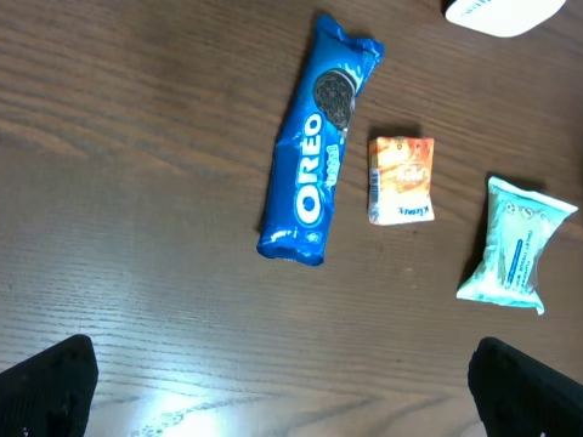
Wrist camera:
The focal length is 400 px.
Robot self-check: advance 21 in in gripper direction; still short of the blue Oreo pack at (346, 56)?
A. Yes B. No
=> B
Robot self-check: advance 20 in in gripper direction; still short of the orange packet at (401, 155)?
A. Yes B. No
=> B
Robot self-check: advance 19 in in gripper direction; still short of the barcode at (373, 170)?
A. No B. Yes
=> A
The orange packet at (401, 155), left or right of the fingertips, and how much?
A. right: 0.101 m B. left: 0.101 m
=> A
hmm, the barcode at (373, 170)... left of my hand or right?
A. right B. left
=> A
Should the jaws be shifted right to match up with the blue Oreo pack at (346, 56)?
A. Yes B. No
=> A
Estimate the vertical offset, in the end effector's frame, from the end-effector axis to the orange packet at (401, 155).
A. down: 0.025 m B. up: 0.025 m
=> A
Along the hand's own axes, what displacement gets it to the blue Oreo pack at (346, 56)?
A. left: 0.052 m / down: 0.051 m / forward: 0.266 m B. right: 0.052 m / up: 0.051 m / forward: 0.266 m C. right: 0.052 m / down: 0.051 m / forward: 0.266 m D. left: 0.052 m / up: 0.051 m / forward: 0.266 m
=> B
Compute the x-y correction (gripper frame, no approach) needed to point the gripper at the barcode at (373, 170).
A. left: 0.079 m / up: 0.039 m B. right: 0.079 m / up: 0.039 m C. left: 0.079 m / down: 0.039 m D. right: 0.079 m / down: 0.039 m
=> D
